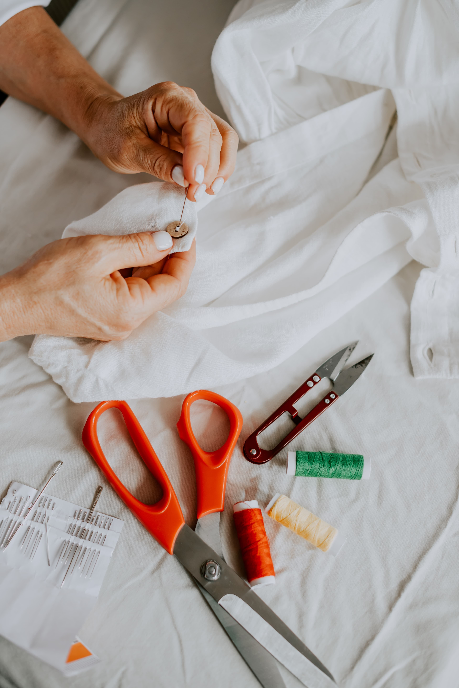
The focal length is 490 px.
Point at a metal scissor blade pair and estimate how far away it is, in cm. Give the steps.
Location: (318, 409)
Endpoints: (247, 459), (372, 354)
Size in pixels = √((372 - 247)² + (459 - 354)²) = 163 px
Real size ≈ 10.9 cm
Distance = focal length × real size / size in pixels = 490 × 10.9 / 163 = 32.8 cm
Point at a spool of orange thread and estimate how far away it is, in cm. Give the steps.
Location: (253, 543)
Endpoints: (244, 501), (263, 585)
Size in pixels = √((263 - 244)² + (585 - 501)²) = 86 px
Real size ≈ 5.1 cm
Distance = focal length × real size / size in pixels = 490 × 5.1 / 86 = 29.1 cm
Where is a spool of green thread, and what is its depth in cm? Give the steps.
Location: (328, 465)
Endpoints: (286, 462), (370, 468)
Size in pixels = √((370 - 286)² + (468 - 462)²) = 84 px
Real size ≈ 5.3 cm
Distance = focal length × real size / size in pixels = 490 × 5.3 / 84 = 30.9 cm
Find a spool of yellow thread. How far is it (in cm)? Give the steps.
Location: (305, 524)
Endpoints: (270, 501), (341, 547)
Size in pixels = √((341 - 270)² + (547 - 501)²) = 85 px
Real size ≈ 5.1 cm
Distance = focal length × real size / size in pixels = 490 × 5.1 / 85 = 29.4 cm
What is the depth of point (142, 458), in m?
0.318
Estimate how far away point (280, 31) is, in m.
0.327
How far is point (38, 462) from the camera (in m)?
0.313
